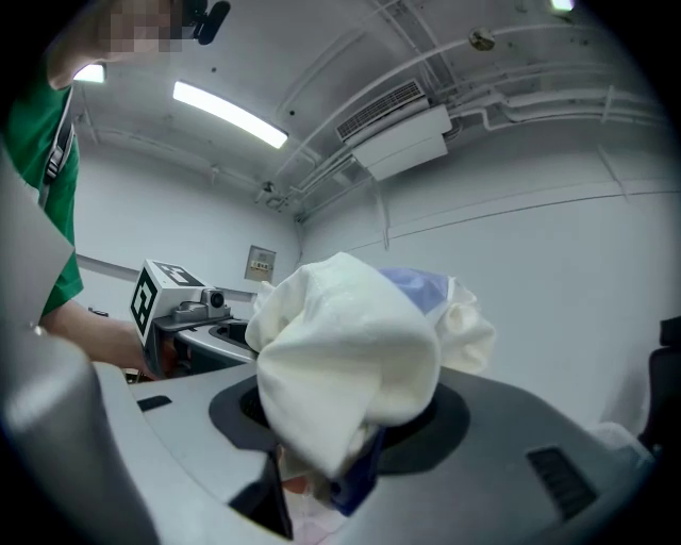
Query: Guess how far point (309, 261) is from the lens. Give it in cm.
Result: 272.3
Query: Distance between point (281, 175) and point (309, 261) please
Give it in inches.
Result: 58.4
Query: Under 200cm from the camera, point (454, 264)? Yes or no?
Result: yes
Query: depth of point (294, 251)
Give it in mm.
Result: 2930
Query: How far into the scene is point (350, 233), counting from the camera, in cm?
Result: 217.2
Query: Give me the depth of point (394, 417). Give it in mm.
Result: 65
